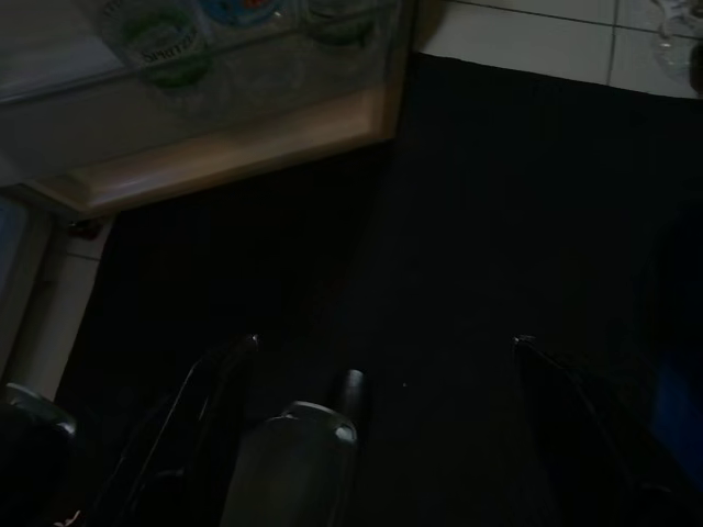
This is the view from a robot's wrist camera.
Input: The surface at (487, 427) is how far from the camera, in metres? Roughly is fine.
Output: 0.64 metres.
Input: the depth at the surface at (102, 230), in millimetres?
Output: 711 millimetres.
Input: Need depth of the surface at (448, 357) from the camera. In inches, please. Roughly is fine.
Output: 26 inches.
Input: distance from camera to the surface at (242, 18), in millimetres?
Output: 348 millimetres.
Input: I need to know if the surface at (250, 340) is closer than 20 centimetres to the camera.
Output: Yes.
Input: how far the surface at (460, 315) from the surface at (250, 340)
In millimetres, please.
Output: 601 millimetres.
